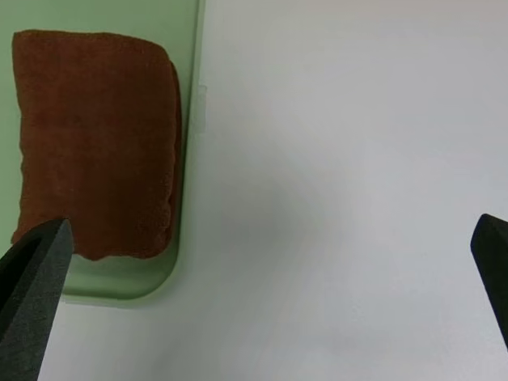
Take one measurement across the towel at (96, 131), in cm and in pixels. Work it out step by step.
Real span ≈ 12.1 cm
Opposite edges: (96, 33), (97, 258)
Apparent span = √((97 − 96)² + (258 − 33)²) = 225 px
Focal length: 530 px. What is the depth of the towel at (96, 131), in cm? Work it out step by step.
Distance = focal length × real span ÷ apparent span = 530 × 12.1 ÷ 225 = 28.5 cm
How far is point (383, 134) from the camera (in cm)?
31.2
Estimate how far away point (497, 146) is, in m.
0.30
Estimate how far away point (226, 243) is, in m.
0.32
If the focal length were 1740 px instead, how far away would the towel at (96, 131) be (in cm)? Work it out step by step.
Distance = focal length × real span ÷ apparent span = 1740 × 12.1 ÷ 225 = 93.6 cm
